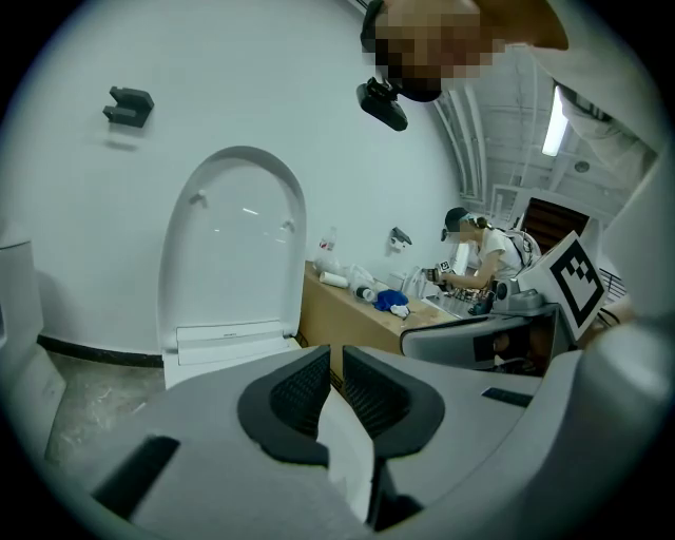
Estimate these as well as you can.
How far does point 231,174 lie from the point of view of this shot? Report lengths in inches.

~12.9 inches

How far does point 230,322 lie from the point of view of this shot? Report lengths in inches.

~15.2 inches

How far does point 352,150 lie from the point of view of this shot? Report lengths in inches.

~31.2 inches

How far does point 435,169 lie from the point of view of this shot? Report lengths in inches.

~59.5 inches

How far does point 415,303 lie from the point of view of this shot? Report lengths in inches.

~27.5 inches

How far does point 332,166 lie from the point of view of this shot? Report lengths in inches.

~29.6 inches

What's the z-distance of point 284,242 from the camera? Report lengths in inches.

~18.7 inches

